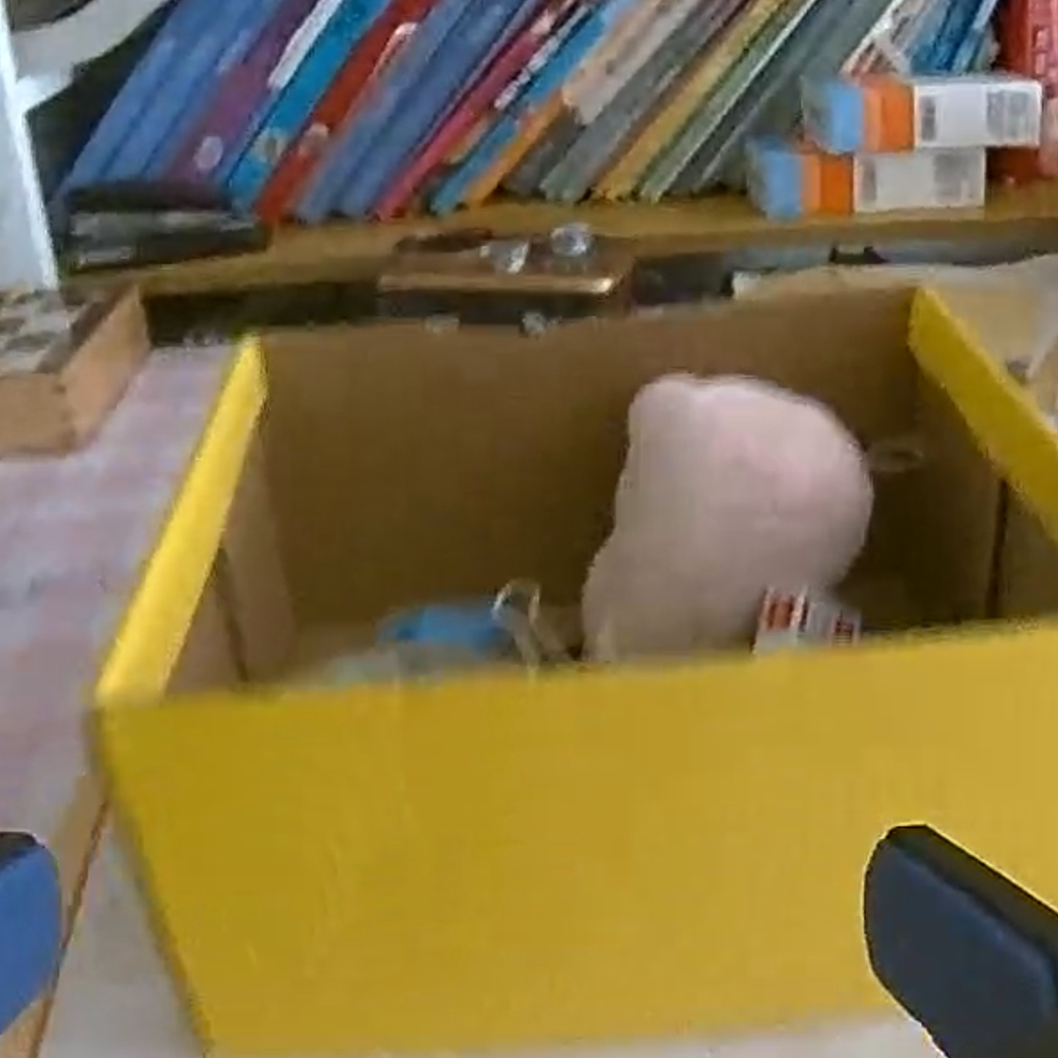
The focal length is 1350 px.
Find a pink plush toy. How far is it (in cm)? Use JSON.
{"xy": [733, 523], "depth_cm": 39.4}
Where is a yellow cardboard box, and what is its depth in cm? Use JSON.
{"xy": [643, 864], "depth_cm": 28.6}
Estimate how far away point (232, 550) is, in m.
0.401
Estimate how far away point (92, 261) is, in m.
0.810
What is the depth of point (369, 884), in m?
0.289
